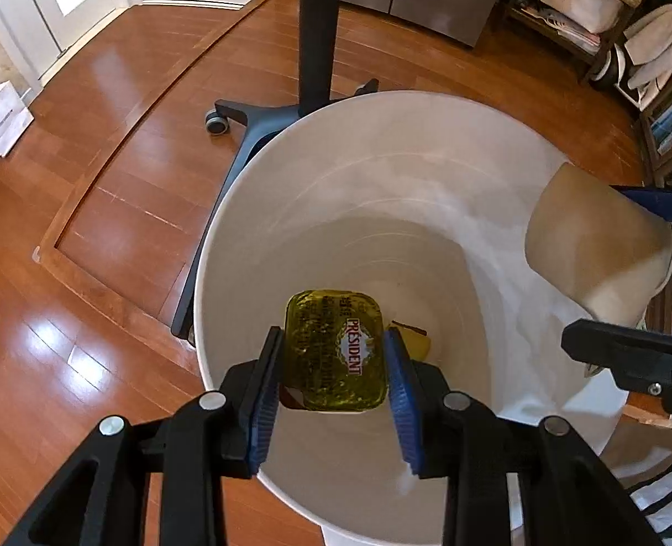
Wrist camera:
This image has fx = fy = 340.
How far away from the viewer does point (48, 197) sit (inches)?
The camera is 29.4 in from point (48, 197).
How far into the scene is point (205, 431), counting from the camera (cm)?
Point (205, 431) sits about 6.7 cm away.
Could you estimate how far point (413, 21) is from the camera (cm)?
It's 99.4 cm away.
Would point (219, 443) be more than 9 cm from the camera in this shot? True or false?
false
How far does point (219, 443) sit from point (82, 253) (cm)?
I get 85.8 cm.
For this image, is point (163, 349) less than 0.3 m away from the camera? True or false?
false
